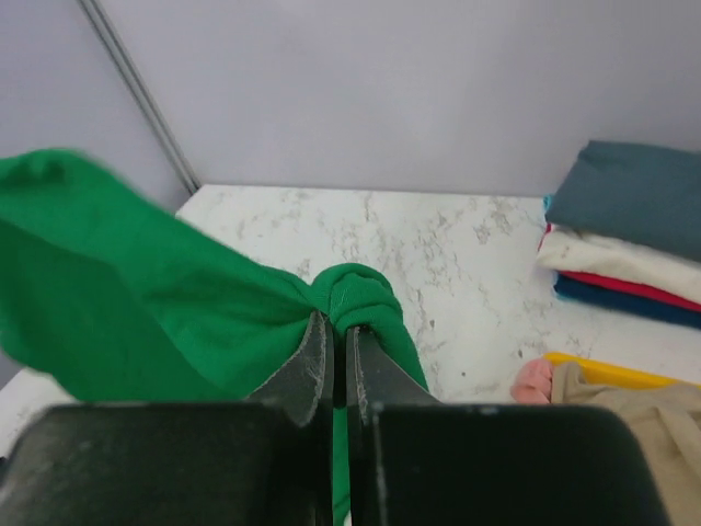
> Depth reading at the bunched cloth at 164,296, in cm? Reply in plain English.
Measured from the camera, the bunched cloth at 164,296 is 16.1 centimetres away.
> Quick one: depth of point 100,252, in cm? Reply in plain English.
The camera is separated from point 100,252 by 16.2 centimetres.
> Which is further off, point 110,166 or point 656,247? Reply in plain English.
Measured from the camera, the farther of point 110,166 and point 656,247 is point 110,166.
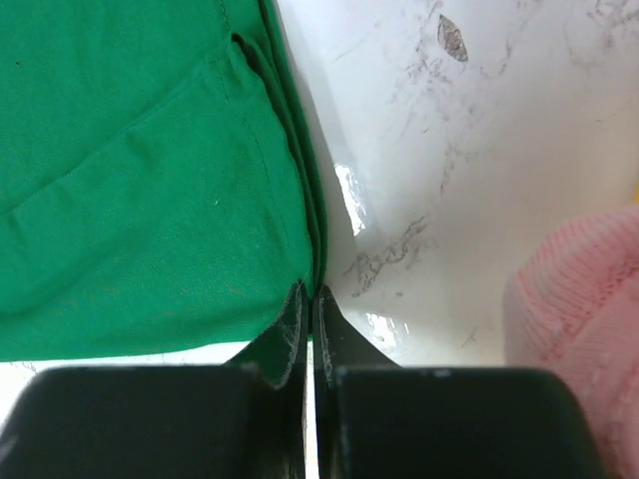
> Depth reading at the green hem at 150,200, in cm? Reply in plain English.
Measured from the camera, the green hem at 150,200 is 16.4 centimetres away.
> Quick one: depth of point 484,103, in cm? Reply in plain English.
The camera is separated from point 484,103 by 11.0 centimetres.
> Which is further off, point 78,350 or point 439,75? Reply in plain English.
Measured from the camera, the farther of point 78,350 and point 439,75 is point 78,350.
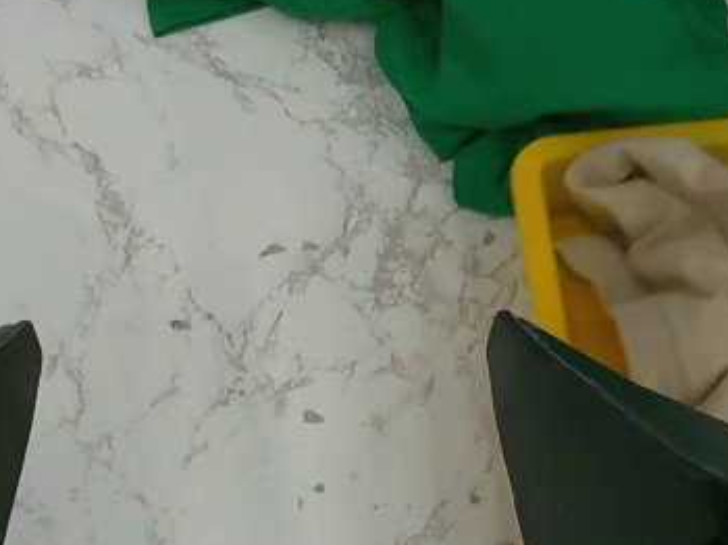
> Depth reading at the bin at 726,142, in cm? Reply in plain English.
Measured from the camera, the bin at 726,142 is 36.2 centimetres away.
> Quick one: depth of point 404,518, in cm? Reply in plain English.
The camera is separated from point 404,518 by 38.0 centimetres.
> Which is further off, point 591,73 or point 127,61? Reply in plain English.
Measured from the camera, the farther of point 591,73 and point 127,61 is point 127,61.
